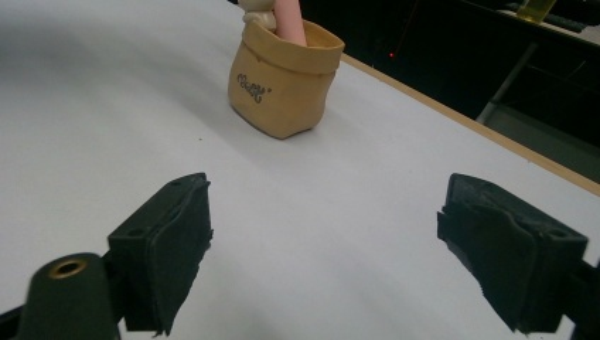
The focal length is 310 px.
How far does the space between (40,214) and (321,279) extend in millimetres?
143

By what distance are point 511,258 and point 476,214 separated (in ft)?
0.045

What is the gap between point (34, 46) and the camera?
27.5 cm

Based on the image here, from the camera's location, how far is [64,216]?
5.96 inches

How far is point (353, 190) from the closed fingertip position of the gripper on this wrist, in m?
0.113

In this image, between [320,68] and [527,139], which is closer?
[320,68]

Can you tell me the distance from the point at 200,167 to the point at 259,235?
0.065m

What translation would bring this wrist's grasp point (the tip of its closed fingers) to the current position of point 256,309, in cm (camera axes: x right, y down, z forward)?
(-2.8, 5.6, 2.5)

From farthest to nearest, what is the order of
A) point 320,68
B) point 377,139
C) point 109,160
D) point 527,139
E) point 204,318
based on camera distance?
1. point 527,139
2. point 377,139
3. point 320,68
4. point 109,160
5. point 204,318

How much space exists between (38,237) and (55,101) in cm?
12.8

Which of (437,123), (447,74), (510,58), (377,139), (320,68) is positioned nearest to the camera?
(320,68)

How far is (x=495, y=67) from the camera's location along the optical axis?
1377 mm

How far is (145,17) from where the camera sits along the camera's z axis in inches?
15.76

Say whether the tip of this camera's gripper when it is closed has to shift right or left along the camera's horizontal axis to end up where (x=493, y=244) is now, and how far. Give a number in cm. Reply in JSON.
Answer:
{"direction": "right", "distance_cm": 3.9}

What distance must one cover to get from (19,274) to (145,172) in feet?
0.252

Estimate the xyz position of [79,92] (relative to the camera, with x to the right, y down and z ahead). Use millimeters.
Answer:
(-170, -60, 236)

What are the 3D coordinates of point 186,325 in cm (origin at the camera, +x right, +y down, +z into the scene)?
(-4.7, 6.4, 12.6)

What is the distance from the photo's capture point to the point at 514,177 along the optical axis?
29.8 centimetres

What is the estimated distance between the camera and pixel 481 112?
1469 millimetres

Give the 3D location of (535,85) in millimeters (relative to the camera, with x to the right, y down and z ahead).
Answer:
(1042, -371, 1346)

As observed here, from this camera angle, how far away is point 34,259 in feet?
0.433

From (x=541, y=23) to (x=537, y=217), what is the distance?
130.9 centimetres

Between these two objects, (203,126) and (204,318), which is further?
(203,126)

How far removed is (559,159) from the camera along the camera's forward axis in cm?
137.2

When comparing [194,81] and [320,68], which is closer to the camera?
[320,68]

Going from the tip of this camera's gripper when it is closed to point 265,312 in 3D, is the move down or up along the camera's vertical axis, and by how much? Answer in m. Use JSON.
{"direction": "down", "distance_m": 0.057}

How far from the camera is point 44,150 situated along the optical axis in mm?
182
